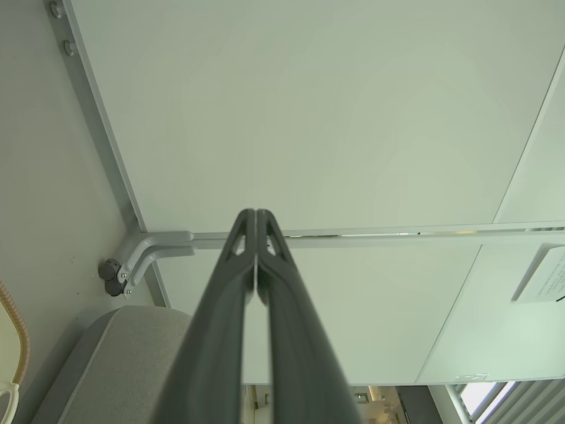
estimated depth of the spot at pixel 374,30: 645 mm
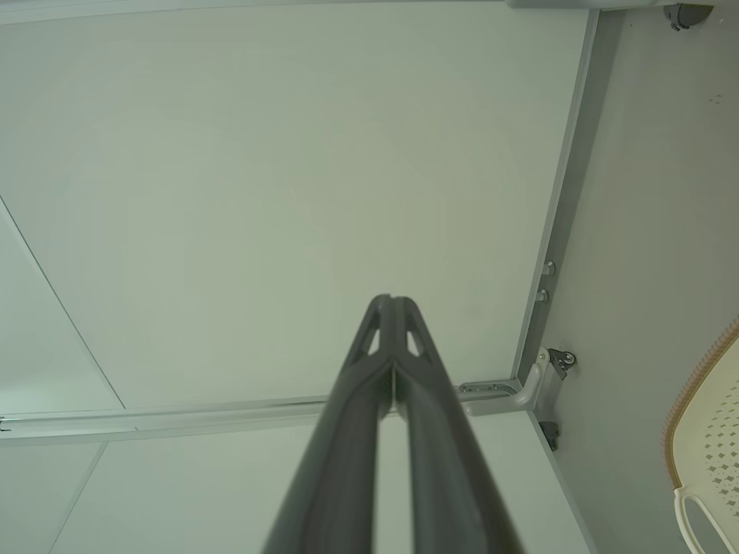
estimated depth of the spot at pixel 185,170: 765 mm
